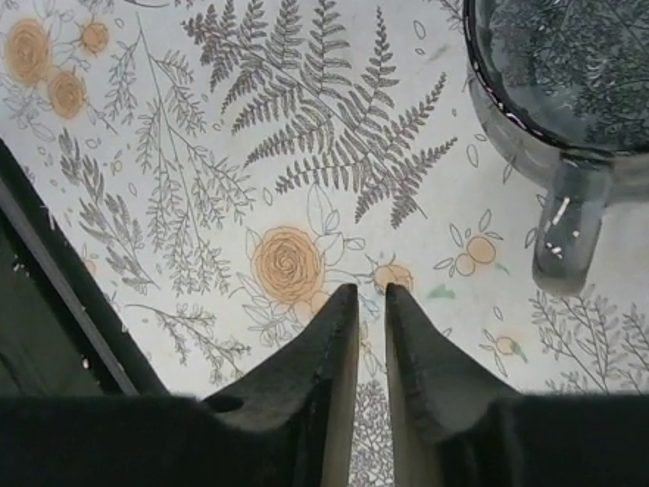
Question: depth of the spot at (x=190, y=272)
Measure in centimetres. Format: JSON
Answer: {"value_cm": 32.4}

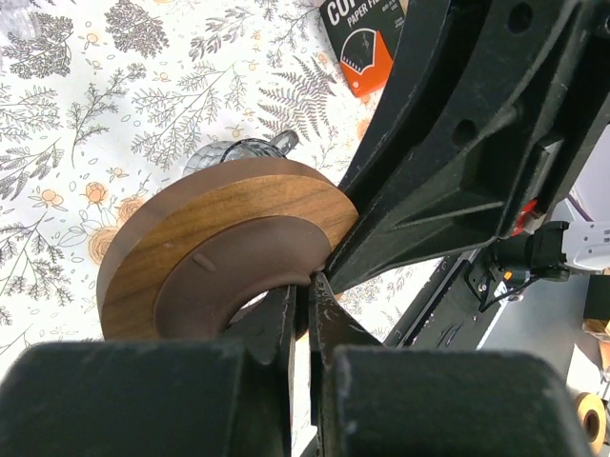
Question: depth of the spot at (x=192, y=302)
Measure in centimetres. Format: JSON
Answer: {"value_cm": 11.8}

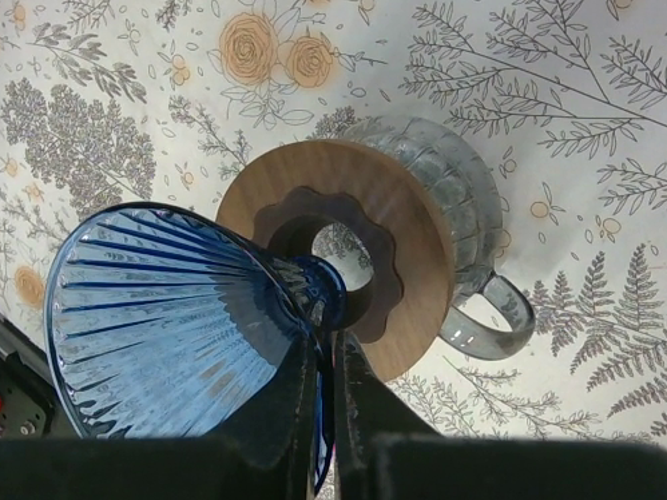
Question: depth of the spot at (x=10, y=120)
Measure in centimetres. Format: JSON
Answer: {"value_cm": 40.9}

